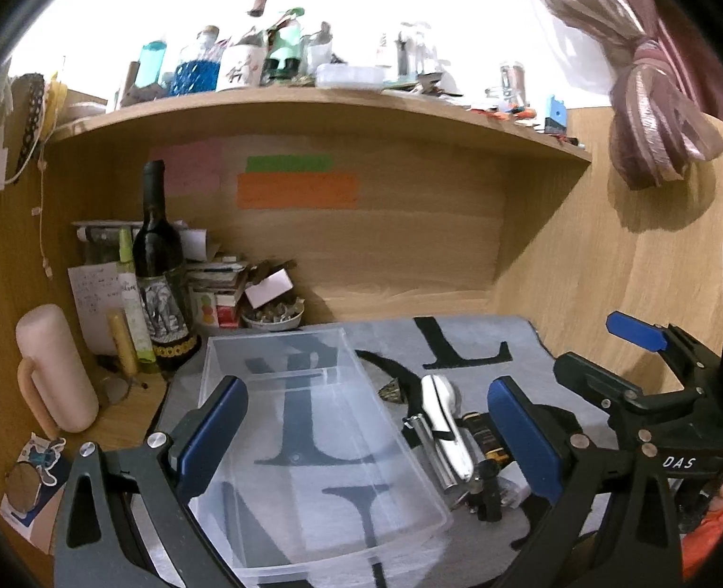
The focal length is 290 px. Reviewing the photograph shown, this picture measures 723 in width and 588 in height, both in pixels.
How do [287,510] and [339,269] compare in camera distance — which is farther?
[339,269]

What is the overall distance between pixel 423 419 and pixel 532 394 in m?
0.181

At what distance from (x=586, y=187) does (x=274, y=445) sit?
555 millimetres

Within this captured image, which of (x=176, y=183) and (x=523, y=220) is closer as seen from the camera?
(x=176, y=183)

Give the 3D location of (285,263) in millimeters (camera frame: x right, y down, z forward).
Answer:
(-123, -49, 458)

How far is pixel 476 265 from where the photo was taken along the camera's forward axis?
0.589 meters

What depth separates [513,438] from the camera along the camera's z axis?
8.1 centimetres

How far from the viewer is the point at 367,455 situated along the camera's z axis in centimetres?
26.3

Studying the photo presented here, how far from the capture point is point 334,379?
36.6 centimetres

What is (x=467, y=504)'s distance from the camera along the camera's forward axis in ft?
0.649

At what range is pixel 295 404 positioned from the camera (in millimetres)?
324

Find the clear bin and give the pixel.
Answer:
[321, 416]

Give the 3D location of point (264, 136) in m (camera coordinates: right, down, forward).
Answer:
(-0.162, -0.261, 0.414)

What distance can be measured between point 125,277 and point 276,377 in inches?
9.82

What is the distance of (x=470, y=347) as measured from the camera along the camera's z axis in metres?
0.465

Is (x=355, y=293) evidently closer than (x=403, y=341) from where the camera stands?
No

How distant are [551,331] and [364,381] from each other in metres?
0.375

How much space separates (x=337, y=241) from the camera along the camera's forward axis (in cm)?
51.3
